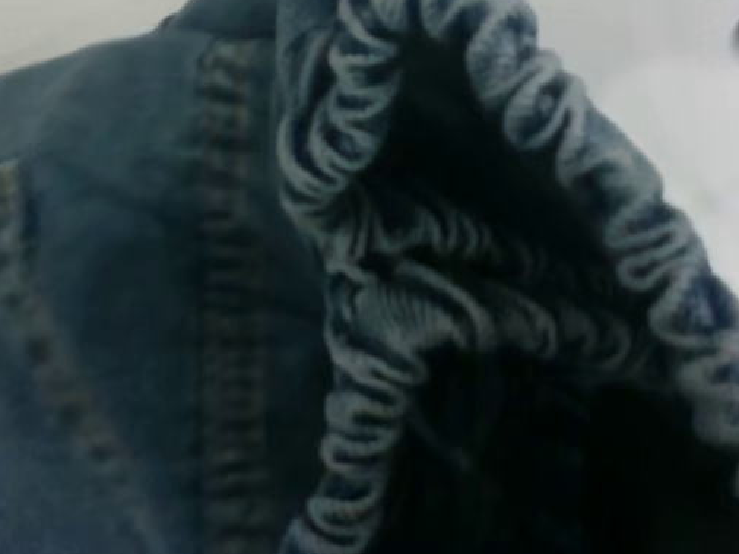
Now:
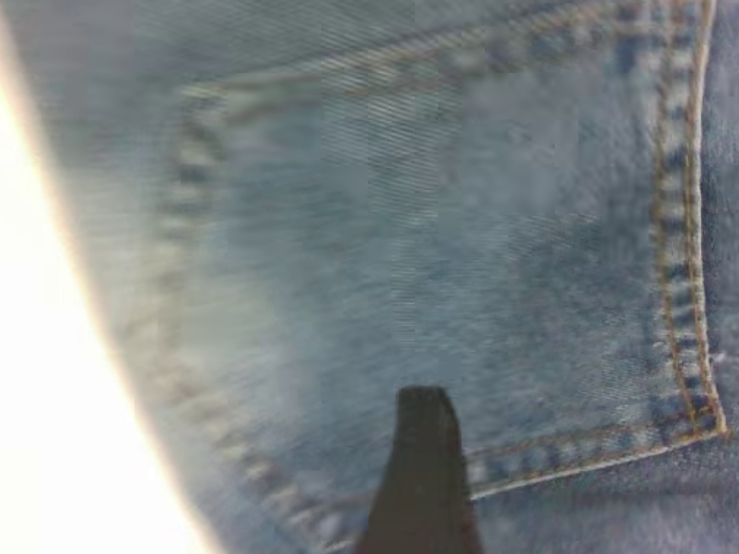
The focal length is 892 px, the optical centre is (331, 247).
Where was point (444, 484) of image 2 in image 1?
on the gripper
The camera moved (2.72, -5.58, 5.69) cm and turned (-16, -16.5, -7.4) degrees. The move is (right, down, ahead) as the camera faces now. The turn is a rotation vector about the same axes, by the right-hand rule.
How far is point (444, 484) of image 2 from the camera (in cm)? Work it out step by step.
In image 1: it moves with the camera, so can't triangulate
Depth by eye ≈ 9.9 cm
